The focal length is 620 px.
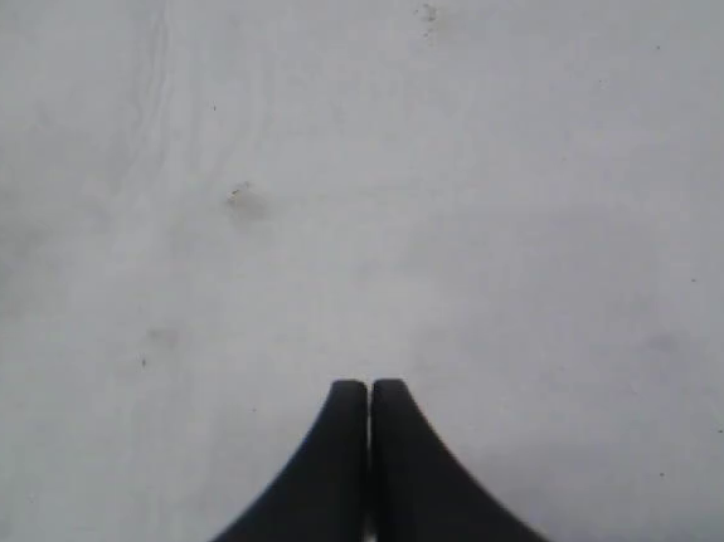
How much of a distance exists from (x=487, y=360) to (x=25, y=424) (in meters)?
0.147

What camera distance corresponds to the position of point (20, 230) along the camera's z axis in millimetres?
238

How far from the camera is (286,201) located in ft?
0.800

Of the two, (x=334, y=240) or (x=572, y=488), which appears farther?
(x=334, y=240)

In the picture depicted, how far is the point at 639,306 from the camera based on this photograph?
0.214 metres

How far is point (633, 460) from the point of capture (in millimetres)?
185

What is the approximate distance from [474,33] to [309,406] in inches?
8.04

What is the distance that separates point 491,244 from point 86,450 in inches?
5.96

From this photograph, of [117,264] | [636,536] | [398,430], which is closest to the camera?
[398,430]

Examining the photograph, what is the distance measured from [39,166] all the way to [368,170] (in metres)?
0.135

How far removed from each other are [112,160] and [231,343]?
105mm

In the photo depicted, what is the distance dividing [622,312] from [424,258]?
7.0 cm

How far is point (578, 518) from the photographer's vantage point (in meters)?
0.176

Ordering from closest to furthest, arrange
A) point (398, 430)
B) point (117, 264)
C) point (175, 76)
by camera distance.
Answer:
point (398, 430)
point (117, 264)
point (175, 76)

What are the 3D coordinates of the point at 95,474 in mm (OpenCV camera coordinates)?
(-79, 60, 187)

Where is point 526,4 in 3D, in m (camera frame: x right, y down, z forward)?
(0.084, -0.136, 0.314)

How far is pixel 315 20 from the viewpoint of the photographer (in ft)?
1.018

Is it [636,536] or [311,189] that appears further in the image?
[311,189]

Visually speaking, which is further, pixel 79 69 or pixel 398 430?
pixel 79 69

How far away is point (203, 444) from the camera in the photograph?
191 millimetres

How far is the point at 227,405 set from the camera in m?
0.197

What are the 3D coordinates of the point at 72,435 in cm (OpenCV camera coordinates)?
(-8.9, 5.0, 19.3)

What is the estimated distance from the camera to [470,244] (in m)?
0.230
